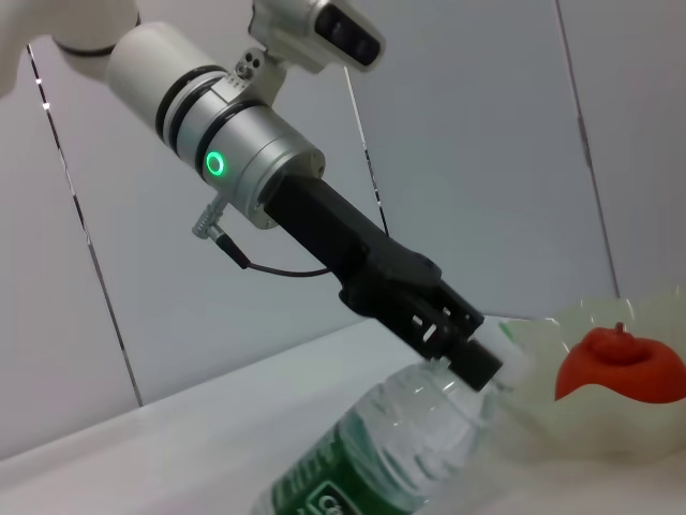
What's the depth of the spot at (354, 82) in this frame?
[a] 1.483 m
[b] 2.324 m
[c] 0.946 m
c
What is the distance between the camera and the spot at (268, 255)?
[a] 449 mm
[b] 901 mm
b
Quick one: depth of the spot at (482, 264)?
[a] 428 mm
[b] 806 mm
b
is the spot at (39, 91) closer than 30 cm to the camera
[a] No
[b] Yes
a
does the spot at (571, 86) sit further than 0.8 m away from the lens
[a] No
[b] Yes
a
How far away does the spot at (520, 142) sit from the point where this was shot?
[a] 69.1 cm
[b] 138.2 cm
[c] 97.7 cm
a
